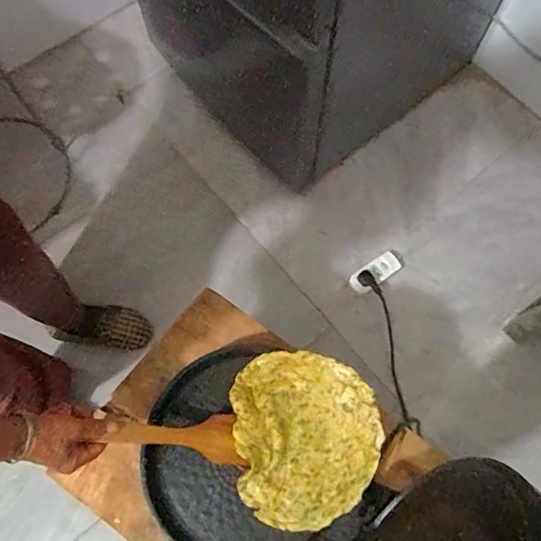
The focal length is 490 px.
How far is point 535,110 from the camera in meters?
1.251

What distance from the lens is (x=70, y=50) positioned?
1.315 metres

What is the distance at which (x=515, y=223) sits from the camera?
120.7 centimetres

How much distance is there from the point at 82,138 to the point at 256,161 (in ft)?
1.500

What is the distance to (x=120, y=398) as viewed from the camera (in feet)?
2.333

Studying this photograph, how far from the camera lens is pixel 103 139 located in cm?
126.8

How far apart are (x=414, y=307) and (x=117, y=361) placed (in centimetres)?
67.8

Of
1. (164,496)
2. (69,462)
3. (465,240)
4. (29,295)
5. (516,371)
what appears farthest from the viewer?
(465,240)

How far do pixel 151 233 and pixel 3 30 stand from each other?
670 millimetres

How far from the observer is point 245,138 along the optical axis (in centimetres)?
124.0

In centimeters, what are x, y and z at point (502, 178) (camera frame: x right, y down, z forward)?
(59.4, -23.5, 125.1)

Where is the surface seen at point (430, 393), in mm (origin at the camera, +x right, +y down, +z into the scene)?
(349, 267, 1065)

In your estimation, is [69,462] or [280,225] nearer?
[69,462]

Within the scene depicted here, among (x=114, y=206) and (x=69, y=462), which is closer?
(x=69, y=462)

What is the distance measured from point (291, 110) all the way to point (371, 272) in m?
0.453

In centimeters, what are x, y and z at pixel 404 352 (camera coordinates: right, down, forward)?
(30.0, 18.3, 109.6)

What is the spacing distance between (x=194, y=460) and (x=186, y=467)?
1.3 centimetres

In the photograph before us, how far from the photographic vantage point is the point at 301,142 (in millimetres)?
1226

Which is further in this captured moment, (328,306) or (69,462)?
(328,306)

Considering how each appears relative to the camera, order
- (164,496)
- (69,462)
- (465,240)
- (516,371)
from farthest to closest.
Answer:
(465,240), (516,371), (164,496), (69,462)

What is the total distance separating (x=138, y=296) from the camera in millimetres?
1218

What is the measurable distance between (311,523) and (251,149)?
2.901 feet

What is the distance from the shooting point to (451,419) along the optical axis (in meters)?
1.041
